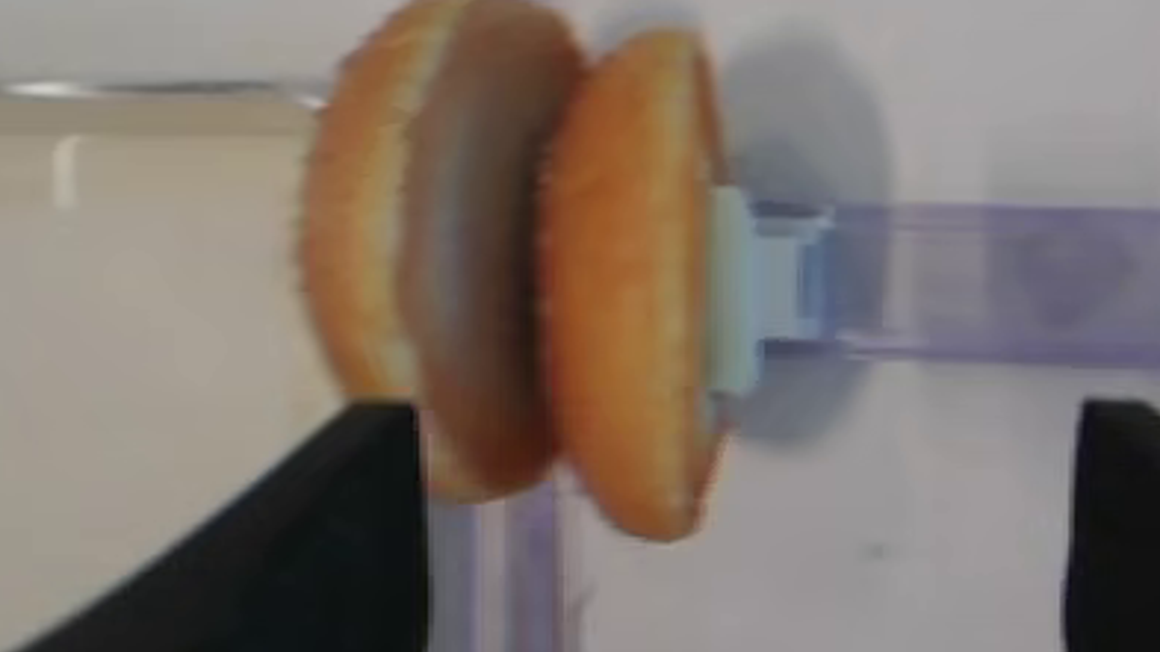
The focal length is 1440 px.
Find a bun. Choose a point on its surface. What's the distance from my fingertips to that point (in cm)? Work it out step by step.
Where the fingertips would meet: pixel (744, 494), depth ≈ 12.2 cm
Bun: pixel (633, 169), depth ≈ 22.6 cm
Ahead = object depth - fingertip depth = 22.6 - 12.2 = 10.4 cm
Right of the fingertips ≈ -1.8 cm
Down from the fingertips ≈ -3.0 cm
Total distance = √(ahead² + right² + down²) = √(10.4² + (-1.8)² + (-3.0)²) = 11.0 cm
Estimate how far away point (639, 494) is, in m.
0.235
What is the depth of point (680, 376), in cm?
22.6
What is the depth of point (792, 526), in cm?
31.6
